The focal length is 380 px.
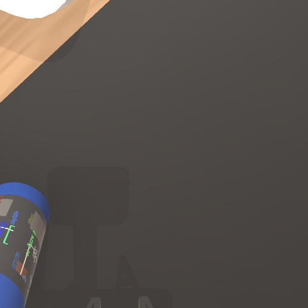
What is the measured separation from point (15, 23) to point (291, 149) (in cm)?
18.1

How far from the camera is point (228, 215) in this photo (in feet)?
0.860

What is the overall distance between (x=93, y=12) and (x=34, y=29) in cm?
3.3

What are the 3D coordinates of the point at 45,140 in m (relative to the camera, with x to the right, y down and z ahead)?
(-0.066, -0.008, 0.226)

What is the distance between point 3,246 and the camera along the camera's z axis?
0.182 m

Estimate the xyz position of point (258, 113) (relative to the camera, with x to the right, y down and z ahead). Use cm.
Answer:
(6.3, -2.4, 23.3)

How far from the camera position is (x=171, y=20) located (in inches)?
8.08

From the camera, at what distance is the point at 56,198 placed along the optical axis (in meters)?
0.243

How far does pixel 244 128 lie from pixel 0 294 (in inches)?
6.41

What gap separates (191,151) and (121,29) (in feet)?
0.281

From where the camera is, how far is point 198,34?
0.688 feet

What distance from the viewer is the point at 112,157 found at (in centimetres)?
23.5

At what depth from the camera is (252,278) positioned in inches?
11.33

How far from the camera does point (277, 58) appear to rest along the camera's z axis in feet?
0.722

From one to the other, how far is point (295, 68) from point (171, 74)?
0.073 metres

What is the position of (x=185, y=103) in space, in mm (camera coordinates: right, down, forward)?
(19, -30, 226)

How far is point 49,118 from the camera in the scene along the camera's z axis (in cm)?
22.1
